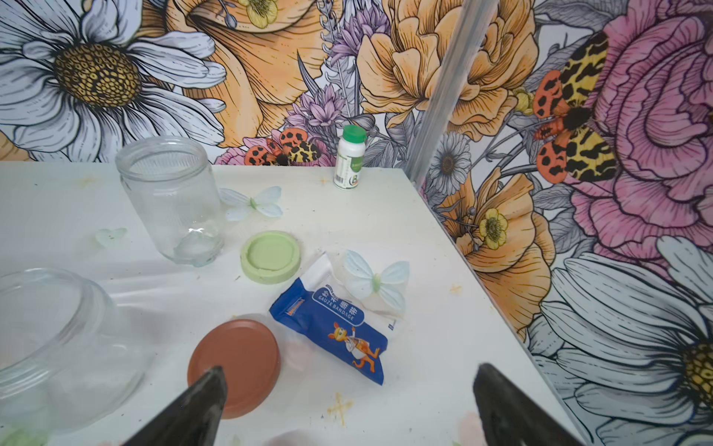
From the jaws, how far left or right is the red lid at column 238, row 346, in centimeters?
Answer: 11.3 centimeters left.
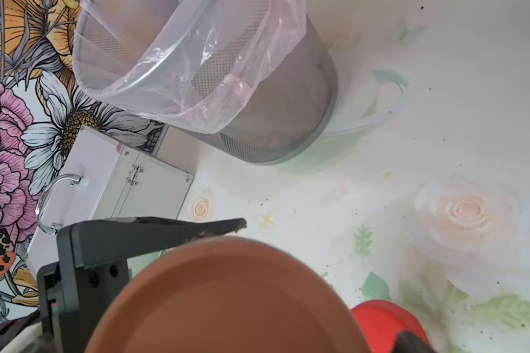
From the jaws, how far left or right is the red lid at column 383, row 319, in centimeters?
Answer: 12.5 centimeters right.
